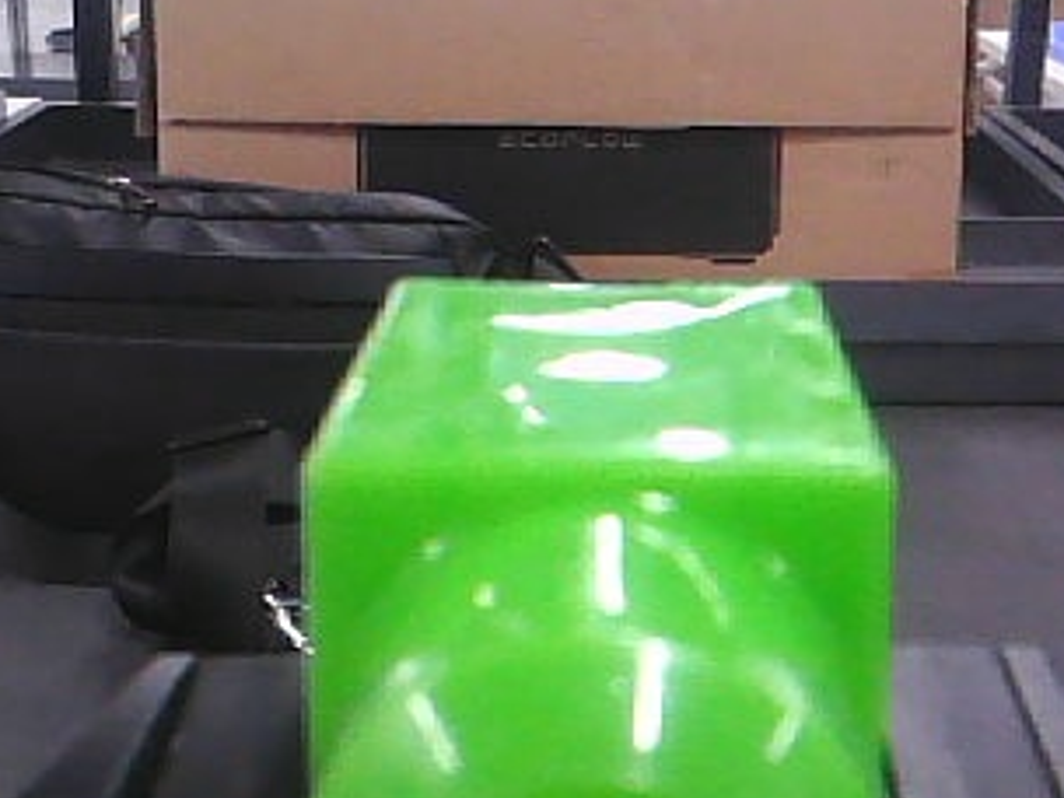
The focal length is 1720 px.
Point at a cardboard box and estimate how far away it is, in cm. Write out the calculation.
Location: (579, 26)
Edges: (160, 79), (965, 90)
Size in pixels = sqrt((965 - 160)^2 + (90 - 79)^2) = 805 px
Physical size: about 45.0 cm
Depth = focal length * physical size / size in pixels = 1720 * 45.0 / 805 = 96.1 cm
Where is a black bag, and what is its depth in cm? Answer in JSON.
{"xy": [103, 358], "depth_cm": 81.0}
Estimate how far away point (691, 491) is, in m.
0.085
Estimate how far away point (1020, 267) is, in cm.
120.3
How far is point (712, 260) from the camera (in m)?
0.994
